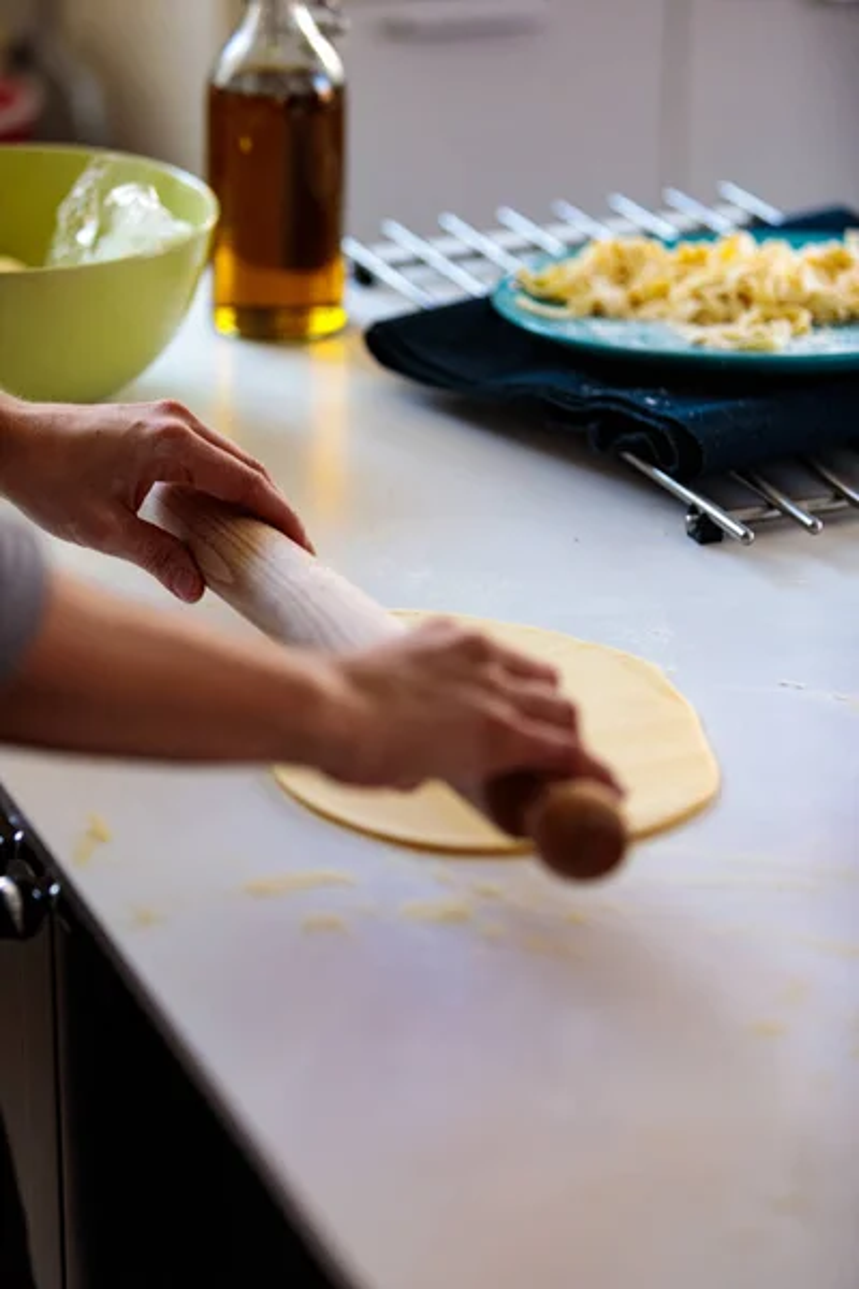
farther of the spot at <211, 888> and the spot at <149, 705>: spot at <211, 888>
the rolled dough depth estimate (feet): 5
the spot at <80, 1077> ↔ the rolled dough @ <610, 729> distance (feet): 1
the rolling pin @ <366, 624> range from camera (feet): 5
